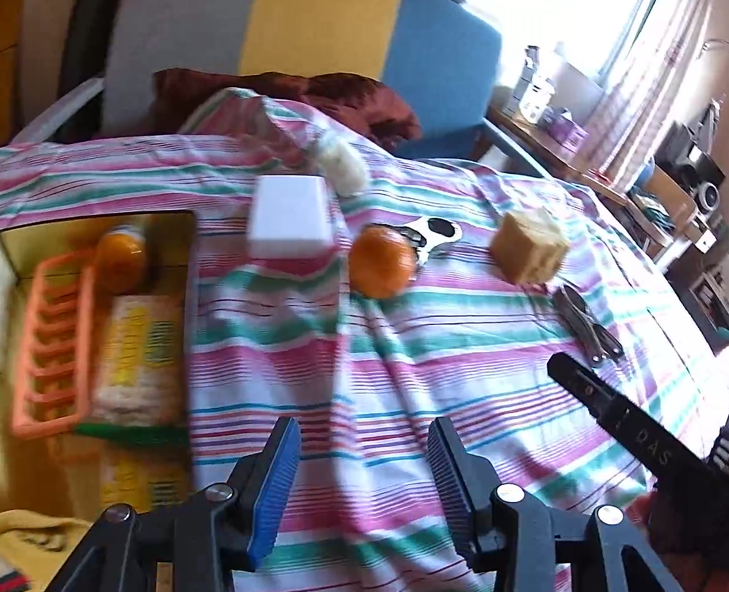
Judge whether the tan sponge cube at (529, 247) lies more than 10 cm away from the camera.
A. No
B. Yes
B
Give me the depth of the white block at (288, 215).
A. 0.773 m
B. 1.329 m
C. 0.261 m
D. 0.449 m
C
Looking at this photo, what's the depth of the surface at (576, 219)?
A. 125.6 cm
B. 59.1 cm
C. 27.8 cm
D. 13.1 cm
B
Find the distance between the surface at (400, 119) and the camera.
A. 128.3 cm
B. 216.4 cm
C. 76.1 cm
C
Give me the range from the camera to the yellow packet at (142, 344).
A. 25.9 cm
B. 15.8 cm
B
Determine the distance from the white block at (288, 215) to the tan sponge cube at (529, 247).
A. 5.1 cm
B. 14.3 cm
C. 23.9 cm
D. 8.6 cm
C
